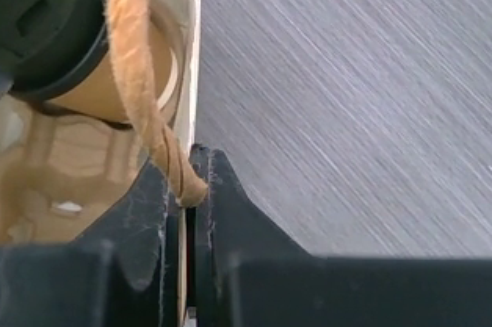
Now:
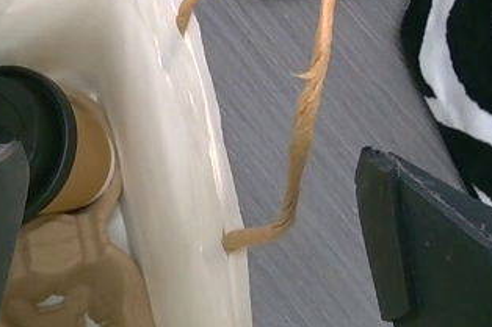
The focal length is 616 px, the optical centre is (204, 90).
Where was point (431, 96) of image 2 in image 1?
out of view
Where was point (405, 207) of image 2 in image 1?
on the gripper
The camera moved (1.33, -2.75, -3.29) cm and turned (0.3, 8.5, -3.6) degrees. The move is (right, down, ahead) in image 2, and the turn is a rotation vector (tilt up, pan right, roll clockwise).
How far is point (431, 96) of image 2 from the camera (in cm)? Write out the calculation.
Same point in image 1: out of view, so can't triangulate
Depth by eye ≈ 51.5 cm
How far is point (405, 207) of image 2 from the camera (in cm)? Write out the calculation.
Same point in image 1: it moves with the camera, so can't triangulate
Depth by eye ≈ 12.3 cm
